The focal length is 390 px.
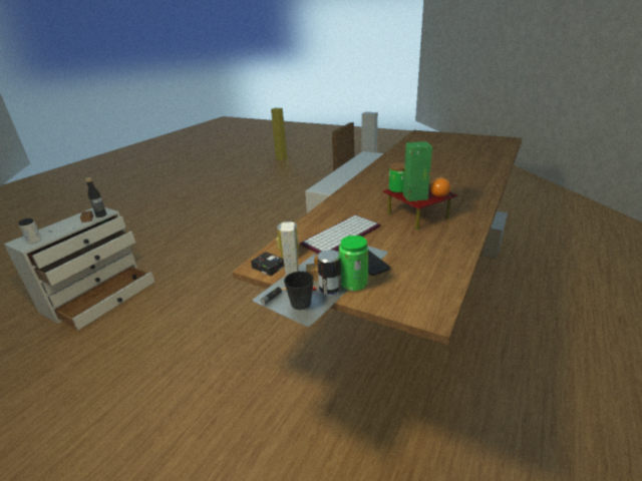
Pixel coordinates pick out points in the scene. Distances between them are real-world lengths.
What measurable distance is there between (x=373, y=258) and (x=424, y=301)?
255mm

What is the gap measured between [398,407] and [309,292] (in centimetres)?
82.9

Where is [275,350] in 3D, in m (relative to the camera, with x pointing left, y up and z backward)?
(0.223, -0.537, -1.907)

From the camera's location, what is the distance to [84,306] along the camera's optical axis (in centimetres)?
226.7

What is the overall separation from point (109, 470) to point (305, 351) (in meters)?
0.891

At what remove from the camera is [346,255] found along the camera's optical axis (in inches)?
43.39

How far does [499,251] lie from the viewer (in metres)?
2.601

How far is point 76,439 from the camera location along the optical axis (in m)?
1.538

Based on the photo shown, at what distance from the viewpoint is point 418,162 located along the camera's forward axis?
1389 millimetres

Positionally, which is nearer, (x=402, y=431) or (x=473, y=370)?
(x=402, y=431)

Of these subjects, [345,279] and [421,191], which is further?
[421,191]

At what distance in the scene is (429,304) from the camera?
3.590 ft

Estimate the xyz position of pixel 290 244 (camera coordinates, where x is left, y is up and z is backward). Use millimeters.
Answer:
(87, -10, -1114)

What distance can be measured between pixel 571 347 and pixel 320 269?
1.442 meters

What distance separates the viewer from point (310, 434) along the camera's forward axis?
150.8cm

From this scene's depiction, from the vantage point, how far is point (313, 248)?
136.7 cm

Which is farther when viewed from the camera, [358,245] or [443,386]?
[443,386]
